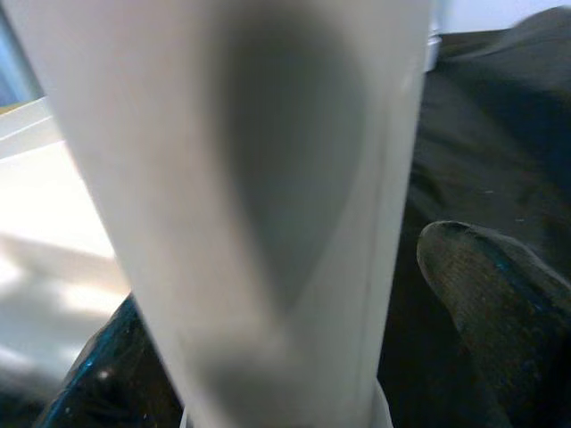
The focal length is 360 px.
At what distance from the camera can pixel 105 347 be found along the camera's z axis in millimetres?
62

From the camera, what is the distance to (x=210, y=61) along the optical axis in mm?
105

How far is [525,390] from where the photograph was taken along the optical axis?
64 millimetres

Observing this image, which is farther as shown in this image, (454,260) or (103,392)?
(454,260)

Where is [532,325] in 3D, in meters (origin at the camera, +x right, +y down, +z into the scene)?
(0.044, 0.020, 0.064)

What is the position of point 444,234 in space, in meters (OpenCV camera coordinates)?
(0.039, 0.006, 0.088)

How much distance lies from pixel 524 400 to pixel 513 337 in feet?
0.04

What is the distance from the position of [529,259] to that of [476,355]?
0.02m

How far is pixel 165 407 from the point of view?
0.07 metres

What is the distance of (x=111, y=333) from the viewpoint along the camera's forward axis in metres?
0.06

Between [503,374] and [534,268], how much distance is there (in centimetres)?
2.1

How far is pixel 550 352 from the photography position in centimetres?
6.1

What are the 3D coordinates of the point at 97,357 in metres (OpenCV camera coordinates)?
(-0.032, 0.025, 0.061)

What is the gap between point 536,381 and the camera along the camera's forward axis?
0.206 ft

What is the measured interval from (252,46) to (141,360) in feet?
0.28

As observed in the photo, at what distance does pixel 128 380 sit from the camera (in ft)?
0.21

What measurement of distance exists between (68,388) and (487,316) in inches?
3.08

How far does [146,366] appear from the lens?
0.220 ft
